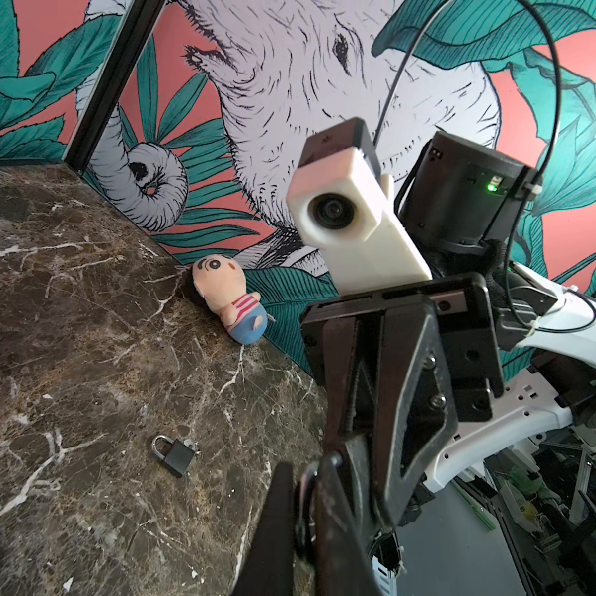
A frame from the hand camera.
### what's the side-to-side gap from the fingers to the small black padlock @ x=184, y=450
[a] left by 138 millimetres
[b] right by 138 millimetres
[a] left by 138 millimetres

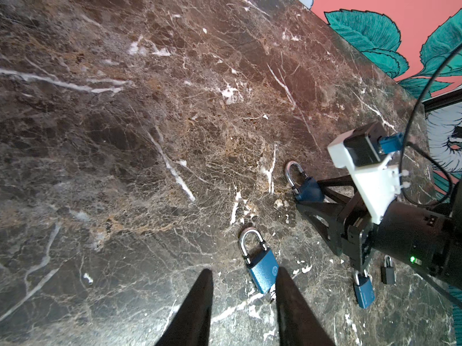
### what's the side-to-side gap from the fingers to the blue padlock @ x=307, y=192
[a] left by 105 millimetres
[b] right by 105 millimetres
[b] right by 105 millimetres

